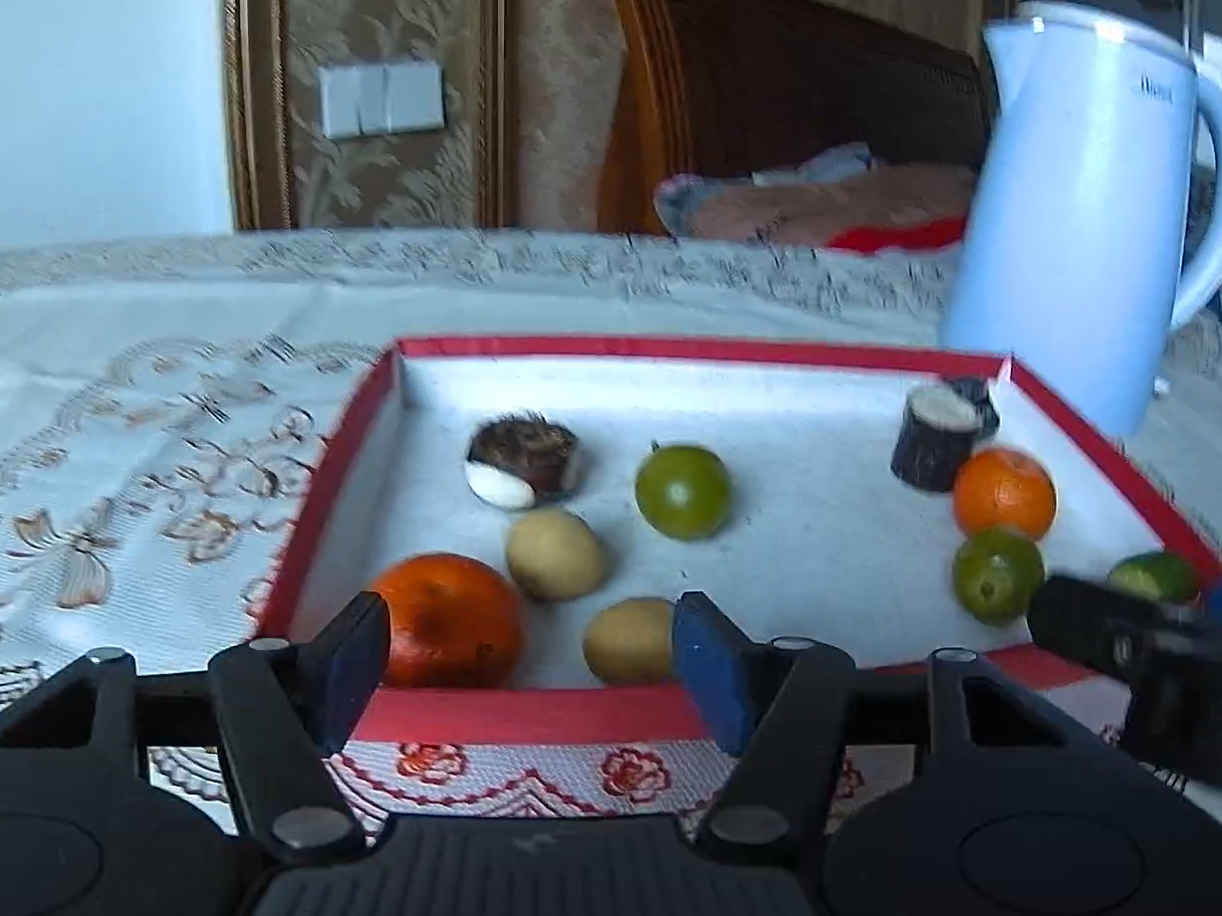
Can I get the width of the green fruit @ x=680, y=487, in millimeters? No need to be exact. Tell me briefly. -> Best guess: 34mm.
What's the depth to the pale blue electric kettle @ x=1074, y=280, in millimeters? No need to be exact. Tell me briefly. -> 319mm.
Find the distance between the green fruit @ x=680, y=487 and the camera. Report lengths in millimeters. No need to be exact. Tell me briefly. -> Its depth is about 248mm.
